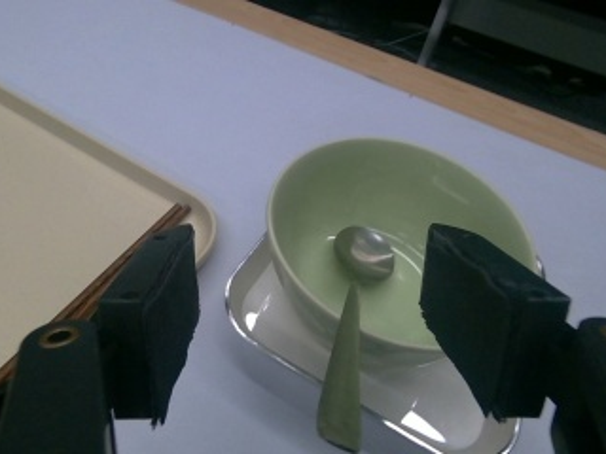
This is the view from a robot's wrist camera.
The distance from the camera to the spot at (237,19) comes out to 0.475 meters.
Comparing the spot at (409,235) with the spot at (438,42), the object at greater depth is the spot at (438,42).
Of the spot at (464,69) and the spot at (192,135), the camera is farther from the spot at (464,69).
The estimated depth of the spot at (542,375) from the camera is 0.071 meters.
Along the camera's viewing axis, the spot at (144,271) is 0.075 meters out.
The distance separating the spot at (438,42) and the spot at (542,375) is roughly 1.724 meters.
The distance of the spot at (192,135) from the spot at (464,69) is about 1.802 meters.
